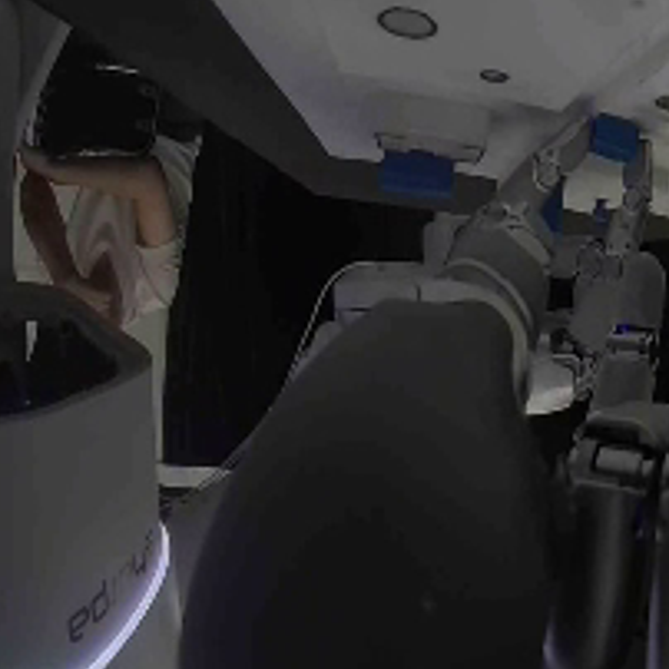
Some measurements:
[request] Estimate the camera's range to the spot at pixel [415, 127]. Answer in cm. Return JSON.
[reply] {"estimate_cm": 24.3}
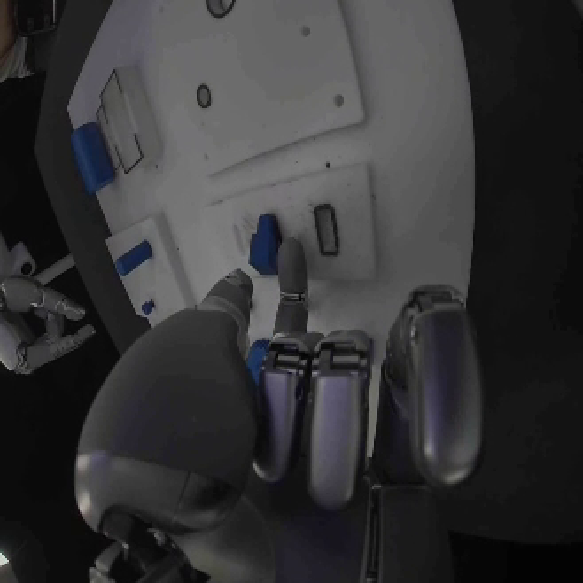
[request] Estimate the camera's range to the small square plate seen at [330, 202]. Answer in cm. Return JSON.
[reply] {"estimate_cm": 12.3}
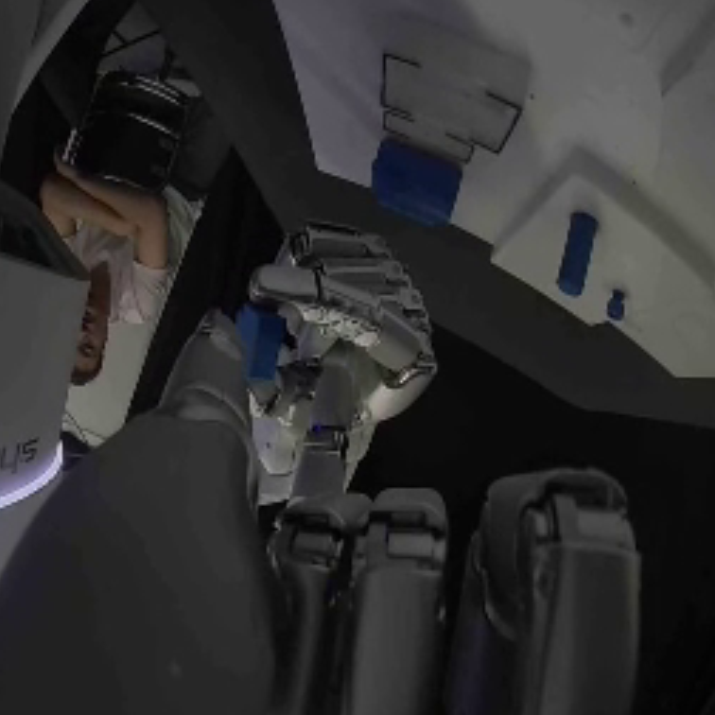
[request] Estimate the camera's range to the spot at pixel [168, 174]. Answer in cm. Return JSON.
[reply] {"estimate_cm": 95.9}
